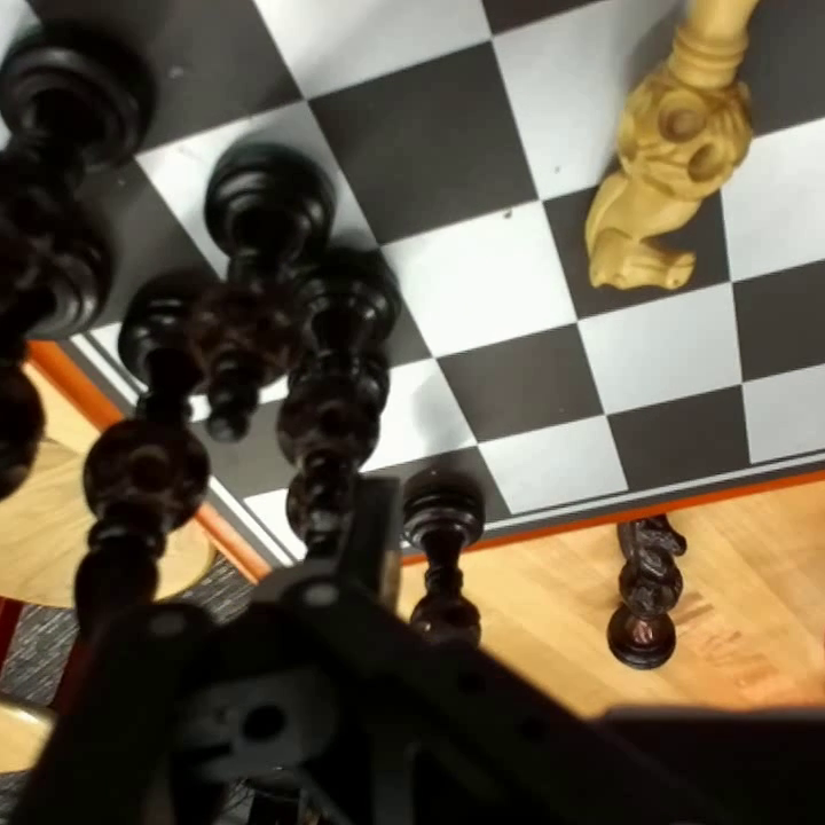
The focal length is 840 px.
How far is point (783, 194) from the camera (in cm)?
19.0
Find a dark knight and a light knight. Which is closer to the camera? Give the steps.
Dark knight: at (649, 586), depth ≈ 32.4 cm
Light knight: at (677, 150), depth ≈ 15.3 cm
Comparison: 15.3 < 32.4
Closer to the camera: light knight
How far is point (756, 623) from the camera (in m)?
0.395
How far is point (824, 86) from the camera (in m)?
0.171
